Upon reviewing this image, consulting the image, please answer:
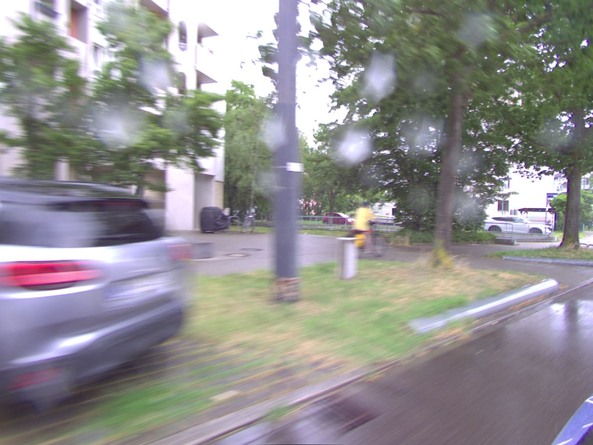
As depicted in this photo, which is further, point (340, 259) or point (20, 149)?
point (20, 149)

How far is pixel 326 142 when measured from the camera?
55.9 feet

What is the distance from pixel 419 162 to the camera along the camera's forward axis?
1557 cm

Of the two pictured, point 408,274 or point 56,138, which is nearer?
point 408,274

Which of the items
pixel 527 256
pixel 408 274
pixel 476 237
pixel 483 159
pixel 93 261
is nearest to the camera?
pixel 93 261

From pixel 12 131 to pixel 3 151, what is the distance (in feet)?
6.29

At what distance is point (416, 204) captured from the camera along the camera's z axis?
53.8 feet

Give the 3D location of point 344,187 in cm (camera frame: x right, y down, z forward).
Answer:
(286, -200, 2188)

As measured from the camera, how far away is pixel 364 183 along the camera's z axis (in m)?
18.5

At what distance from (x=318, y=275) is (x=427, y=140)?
1176 centimetres

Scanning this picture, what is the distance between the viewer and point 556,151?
1374cm

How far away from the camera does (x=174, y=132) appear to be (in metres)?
9.77

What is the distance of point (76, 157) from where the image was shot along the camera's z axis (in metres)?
9.47

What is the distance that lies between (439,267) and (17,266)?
7167 mm

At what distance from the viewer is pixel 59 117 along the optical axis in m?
10.6

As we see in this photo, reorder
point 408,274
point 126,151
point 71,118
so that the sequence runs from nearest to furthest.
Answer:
point 408,274 < point 126,151 < point 71,118

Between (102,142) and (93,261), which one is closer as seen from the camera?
(93,261)

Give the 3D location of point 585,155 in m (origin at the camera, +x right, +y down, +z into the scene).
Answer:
(11.54, -2.56, 14.46)

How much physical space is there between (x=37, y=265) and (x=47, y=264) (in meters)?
0.06

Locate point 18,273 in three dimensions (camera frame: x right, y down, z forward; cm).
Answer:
(-169, 30, 227)

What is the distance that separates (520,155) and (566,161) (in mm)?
2863

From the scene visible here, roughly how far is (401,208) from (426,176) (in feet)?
5.68

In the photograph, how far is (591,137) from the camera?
13244mm
